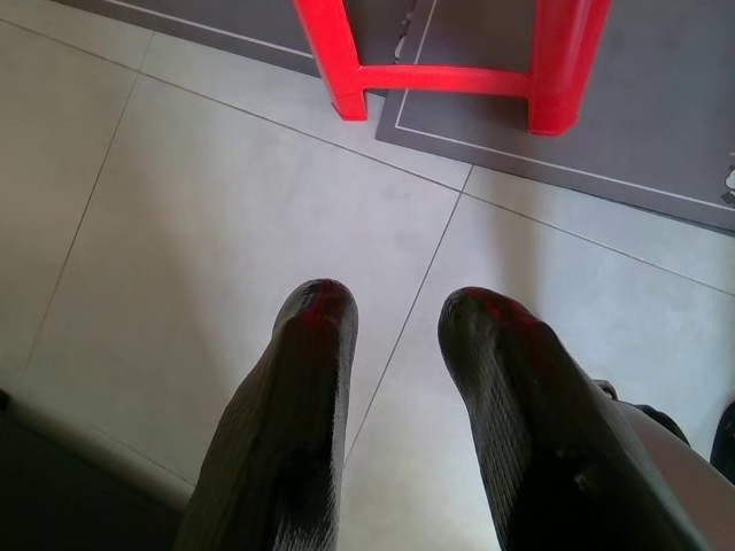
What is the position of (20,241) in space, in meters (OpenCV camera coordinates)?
(-0.651, -0.047, 0.866)

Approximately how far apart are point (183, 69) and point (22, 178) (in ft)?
1.240

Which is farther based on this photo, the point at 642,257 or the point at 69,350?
the point at 69,350

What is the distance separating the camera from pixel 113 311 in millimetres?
832

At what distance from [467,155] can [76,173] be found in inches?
27.71

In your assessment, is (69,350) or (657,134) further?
(69,350)

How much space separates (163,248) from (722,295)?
844 mm

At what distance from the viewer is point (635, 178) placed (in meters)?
0.610

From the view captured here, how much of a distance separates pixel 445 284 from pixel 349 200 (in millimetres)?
190

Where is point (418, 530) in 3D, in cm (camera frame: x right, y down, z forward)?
(7.4, 38.3, 66.4)

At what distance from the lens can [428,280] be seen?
2.201ft

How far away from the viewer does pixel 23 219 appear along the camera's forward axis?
86.4 centimetres

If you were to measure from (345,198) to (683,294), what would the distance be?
48.1 cm

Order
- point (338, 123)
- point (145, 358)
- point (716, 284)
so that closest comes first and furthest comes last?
point (716, 284)
point (338, 123)
point (145, 358)

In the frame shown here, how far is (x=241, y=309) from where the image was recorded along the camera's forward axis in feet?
2.457

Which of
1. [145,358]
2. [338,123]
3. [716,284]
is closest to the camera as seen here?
[716,284]

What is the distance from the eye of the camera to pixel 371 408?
68.4 cm

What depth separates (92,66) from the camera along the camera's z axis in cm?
84.6

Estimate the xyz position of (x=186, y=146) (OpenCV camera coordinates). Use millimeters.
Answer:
(-311, -208, 794)

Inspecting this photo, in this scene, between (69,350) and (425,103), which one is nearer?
(425,103)

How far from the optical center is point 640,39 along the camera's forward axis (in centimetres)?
60.5

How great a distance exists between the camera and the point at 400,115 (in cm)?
68.6

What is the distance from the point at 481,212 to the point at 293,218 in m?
0.286
